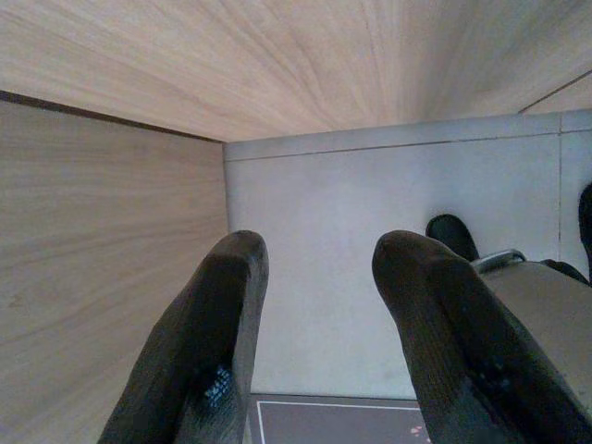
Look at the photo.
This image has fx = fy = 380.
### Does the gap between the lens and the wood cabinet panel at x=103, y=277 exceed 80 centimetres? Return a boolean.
false

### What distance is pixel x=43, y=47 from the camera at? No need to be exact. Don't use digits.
twenty-three centimetres

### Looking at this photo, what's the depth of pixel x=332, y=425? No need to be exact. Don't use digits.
seventy-five centimetres

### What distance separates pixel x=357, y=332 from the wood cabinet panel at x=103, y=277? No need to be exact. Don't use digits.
forty-six centimetres

